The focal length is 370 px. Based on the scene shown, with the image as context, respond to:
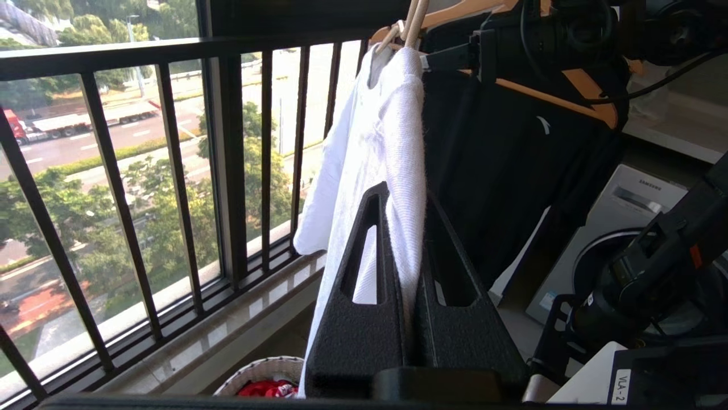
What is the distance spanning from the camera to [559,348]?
581 millimetres

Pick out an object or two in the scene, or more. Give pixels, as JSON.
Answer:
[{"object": "washing machine", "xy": [625, 228]}, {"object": "wooden hanger", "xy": [555, 100]}, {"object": "red cloth", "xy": [267, 389]}, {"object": "laundry basket", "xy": [256, 370]}]
